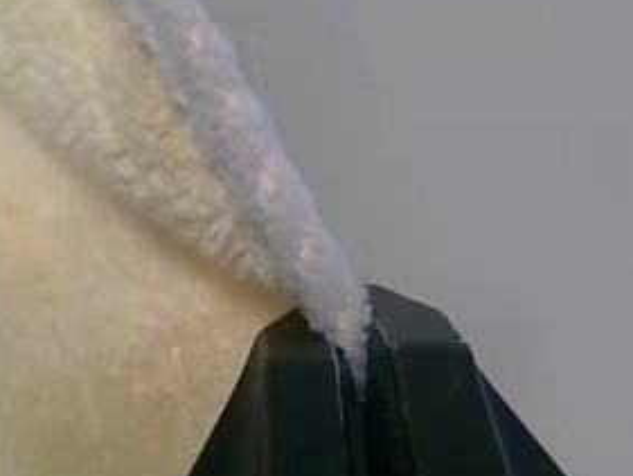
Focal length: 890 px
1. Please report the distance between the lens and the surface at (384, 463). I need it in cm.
It's about 7.2 cm away.
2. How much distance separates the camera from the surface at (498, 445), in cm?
Close to 7.0 cm.
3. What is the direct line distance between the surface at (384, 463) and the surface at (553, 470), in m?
0.014 m
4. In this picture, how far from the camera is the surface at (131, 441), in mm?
I'd say 105 mm.
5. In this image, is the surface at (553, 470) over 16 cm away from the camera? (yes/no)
no
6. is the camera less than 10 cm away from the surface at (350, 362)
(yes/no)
yes
